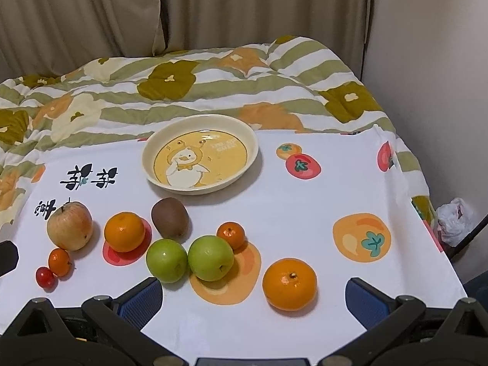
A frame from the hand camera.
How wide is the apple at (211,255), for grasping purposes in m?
0.054m.
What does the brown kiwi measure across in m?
0.049m.
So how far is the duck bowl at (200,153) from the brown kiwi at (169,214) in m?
0.159m.
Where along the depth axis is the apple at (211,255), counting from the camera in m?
0.322m.
